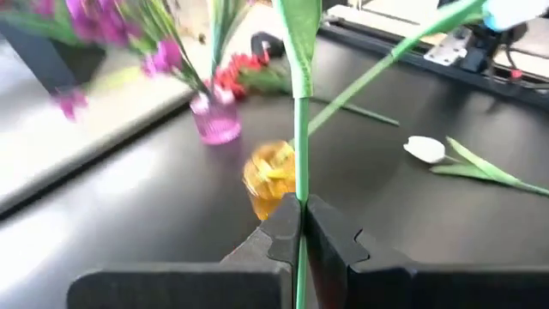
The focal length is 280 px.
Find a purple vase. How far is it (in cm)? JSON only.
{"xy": [214, 112], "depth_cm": 43.2}
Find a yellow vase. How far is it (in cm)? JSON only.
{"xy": [269, 167], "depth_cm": 29.8}
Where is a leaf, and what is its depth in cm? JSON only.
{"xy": [494, 172], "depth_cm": 40.2}
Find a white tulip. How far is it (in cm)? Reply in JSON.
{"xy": [424, 147], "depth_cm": 44.5}
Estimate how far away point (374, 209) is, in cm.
37.4
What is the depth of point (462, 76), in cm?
56.3
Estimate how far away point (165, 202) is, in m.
0.393
